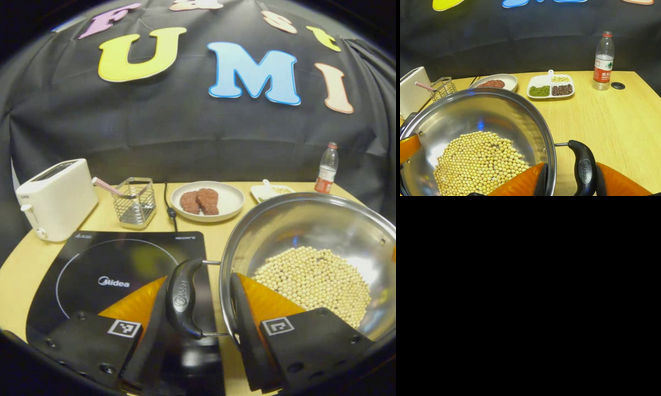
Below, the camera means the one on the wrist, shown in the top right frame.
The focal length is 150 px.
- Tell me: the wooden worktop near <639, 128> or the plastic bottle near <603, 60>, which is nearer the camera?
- I'd say the wooden worktop.
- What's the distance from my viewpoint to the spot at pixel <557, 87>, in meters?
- 0.483 meters from the camera.
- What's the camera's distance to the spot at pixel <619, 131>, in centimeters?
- About 28.9 centimeters.
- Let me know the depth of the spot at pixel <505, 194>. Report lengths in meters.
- 0.078 meters or so.
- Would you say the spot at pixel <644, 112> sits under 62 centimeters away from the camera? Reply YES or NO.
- YES
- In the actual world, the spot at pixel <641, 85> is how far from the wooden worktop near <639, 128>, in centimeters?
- approx 26.5 centimeters
